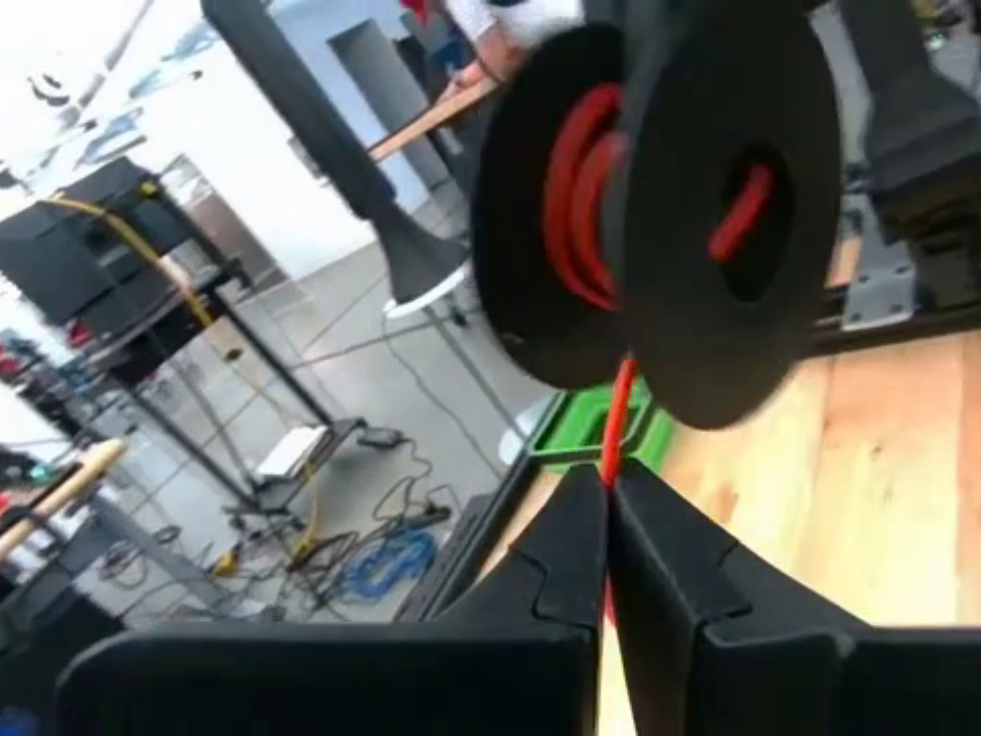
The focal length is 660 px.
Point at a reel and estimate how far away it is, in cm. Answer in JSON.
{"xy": [702, 193], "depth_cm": 10.3}
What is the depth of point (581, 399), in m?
0.644
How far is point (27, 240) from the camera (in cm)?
214.9
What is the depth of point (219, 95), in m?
4.262
